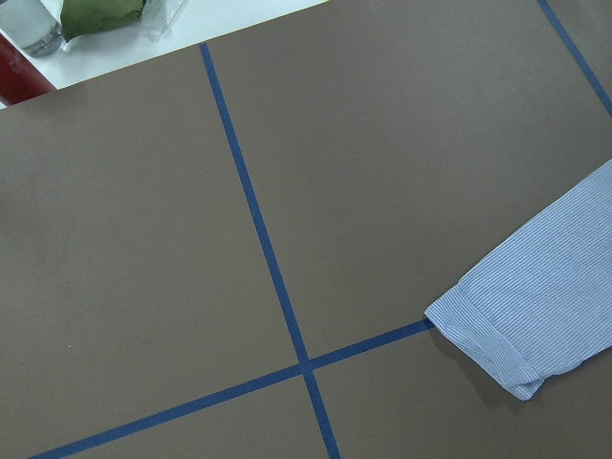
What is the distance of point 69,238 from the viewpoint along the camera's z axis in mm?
475

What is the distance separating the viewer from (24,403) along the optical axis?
0.429 meters

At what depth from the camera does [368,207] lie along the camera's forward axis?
0.463 meters

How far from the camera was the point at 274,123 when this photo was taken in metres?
0.498

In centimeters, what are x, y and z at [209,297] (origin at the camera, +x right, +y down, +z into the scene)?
(-9.7, 6.6, 44.7)

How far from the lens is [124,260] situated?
0.464 metres

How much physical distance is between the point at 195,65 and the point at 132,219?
199 millimetres

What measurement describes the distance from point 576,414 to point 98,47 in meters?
0.749

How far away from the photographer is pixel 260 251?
0.457 meters

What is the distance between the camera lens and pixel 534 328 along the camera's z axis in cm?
41.3

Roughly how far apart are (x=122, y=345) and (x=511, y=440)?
372 mm

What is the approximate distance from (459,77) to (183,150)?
32.0 centimetres

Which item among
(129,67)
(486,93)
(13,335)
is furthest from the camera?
(129,67)

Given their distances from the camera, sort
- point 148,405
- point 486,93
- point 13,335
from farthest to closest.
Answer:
point 486,93
point 13,335
point 148,405

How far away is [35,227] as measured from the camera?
0.481 metres

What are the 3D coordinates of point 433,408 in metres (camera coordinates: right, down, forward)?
(0.116, 0.161, 0.404)

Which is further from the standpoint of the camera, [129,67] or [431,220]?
[129,67]

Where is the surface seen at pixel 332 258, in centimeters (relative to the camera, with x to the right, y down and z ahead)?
(2.6, 2.7, 45.0)

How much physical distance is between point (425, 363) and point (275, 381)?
0.141 meters

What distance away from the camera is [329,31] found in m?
0.530

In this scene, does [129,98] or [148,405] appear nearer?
[148,405]

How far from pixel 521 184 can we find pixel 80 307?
0.469 meters

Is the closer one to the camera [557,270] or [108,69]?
[557,270]
